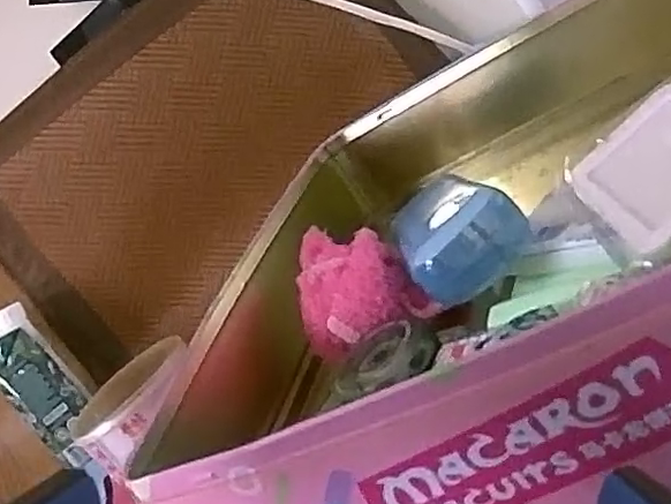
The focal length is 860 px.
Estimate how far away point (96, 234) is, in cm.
66.2
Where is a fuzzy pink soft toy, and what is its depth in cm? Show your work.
Pixel: (356, 287)
Opposite edges: (299, 306), (399, 257)
Size in the image = √((399 − 299)² + (306 − 257)²) = 111 px
Actual size ≈ 5.2 cm
Distance from the camera = focal length × actual size / size in the image = 860 × 5.2 / 111 = 40.3 cm
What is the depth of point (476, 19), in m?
0.71
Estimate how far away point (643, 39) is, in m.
0.46
